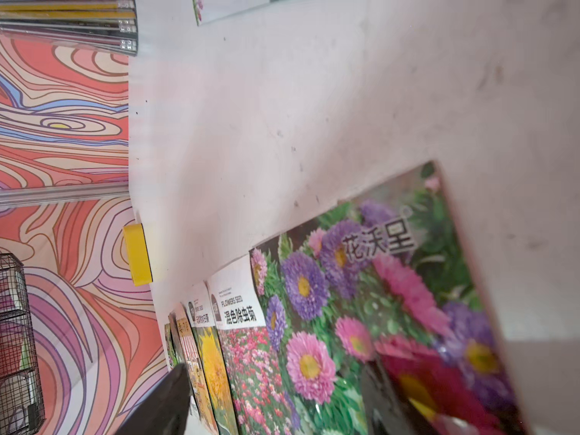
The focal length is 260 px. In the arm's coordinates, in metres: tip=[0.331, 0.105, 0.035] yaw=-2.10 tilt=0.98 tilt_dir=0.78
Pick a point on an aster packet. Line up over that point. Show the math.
Aster packet: at (361, 303)
Where the gripper would land: (336, 346)
Offset right in the image ≈ 0.011 m
Offset up in the image ≈ 0.025 m
Image right, in the arm's axes = (cos(yaw), sin(yaw)) = (cos(-2.10), sin(-2.10)) = (-0.505, -0.863)
Image up, in the arm's axes = (-sin(yaw), cos(yaw)) = (0.863, -0.505)
Move = offset right · image right + offset up · image up = 0.011 · (-0.505, -0.863) + 0.025 · (0.863, -0.505) = (0.016, -0.022) m
Target = tip + move = (0.331, 0.105) + (0.016, -0.022) = (0.347, 0.083) m
Length of the move = √(0.016² + (-0.022)²) = 0.027 m
Lined up to begin with (within 0.02 m)? 0.027 ≥ 0.02, so no
